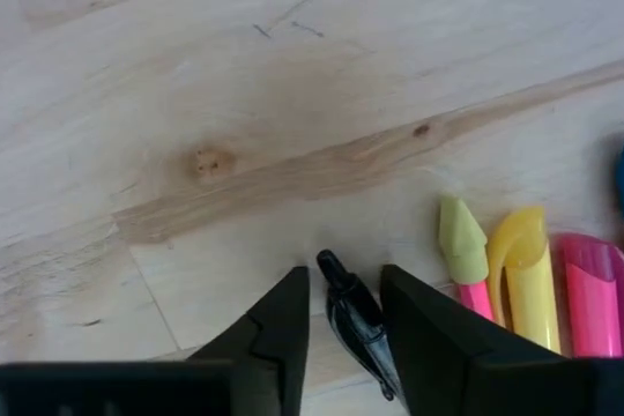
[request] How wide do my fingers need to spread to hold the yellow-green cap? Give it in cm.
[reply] Around 1.3 cm.
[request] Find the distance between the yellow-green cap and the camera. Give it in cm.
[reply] Around 10.6 cm.
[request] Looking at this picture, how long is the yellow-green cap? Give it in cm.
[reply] Around 2.5 cm.
